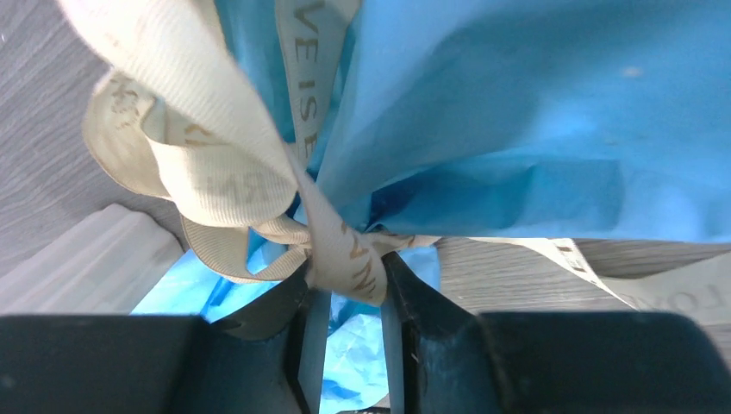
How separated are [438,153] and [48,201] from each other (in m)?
0.299

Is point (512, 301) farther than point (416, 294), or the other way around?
point (512, 301)

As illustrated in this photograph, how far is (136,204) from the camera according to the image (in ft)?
0.795

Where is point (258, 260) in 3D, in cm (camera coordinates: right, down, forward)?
(-4.0, 1.9, 14.5)

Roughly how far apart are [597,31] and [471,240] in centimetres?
9.9

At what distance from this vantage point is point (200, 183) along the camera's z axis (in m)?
0.102

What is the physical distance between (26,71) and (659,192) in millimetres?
302

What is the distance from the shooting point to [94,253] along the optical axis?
0.217m

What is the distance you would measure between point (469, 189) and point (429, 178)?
0.015 meters

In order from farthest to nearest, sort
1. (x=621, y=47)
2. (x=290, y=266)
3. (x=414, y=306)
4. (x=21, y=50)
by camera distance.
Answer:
(x=21, y=50)
(x=290, y=266)
(x=621, y=47)
(x=414, y=306)

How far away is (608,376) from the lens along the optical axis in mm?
31

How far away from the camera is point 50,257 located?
20.9 centimetres

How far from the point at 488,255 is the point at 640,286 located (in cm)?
6.7

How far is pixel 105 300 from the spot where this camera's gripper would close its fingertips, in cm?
15.6

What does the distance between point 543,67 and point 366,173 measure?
0.208ft

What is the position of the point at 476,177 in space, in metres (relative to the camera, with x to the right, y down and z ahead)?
(0.042, -0.013, 0.136)

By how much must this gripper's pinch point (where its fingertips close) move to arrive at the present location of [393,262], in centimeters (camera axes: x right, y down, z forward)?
(1.4, -0.1, -2.8)

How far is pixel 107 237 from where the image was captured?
0.741 ft

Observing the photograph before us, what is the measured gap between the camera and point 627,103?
0.115 metres

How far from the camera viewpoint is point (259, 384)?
55mm

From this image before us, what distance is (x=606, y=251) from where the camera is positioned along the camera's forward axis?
16.2 cm

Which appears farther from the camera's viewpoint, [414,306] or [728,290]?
[728,290]

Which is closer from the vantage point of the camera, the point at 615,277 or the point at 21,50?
the point at 615,277

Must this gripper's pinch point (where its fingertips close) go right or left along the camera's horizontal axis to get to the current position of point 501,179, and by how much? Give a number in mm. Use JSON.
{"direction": "right", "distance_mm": 54}

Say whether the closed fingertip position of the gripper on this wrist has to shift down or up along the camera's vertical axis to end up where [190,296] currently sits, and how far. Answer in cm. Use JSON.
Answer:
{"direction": "down", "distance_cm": 2.5}

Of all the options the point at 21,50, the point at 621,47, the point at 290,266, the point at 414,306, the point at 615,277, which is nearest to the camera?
the point at 414,306

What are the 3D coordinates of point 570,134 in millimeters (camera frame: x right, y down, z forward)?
(68, -25, 121)
